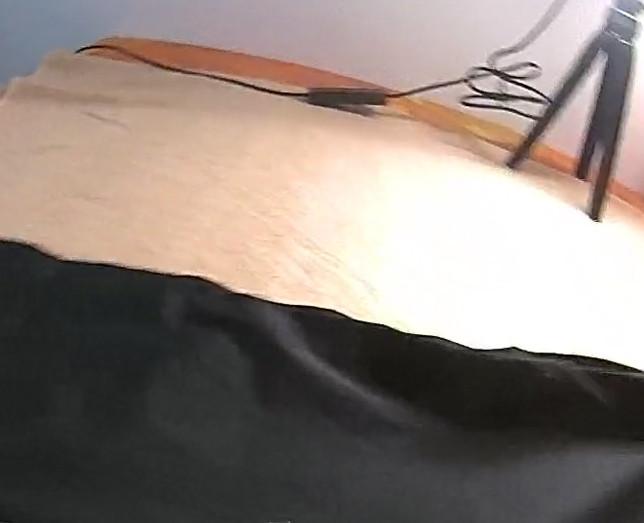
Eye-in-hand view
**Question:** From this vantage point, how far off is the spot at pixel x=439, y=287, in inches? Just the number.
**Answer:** 13.1

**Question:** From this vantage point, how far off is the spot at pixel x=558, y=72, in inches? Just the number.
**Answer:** 22.6

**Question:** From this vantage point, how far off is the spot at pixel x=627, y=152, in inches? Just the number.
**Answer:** 23.6

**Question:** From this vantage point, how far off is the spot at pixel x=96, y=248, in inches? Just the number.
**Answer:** 11.2

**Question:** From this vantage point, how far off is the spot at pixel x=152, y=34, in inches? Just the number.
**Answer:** 23.9

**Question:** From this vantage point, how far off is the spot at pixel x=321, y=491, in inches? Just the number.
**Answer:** 7.7

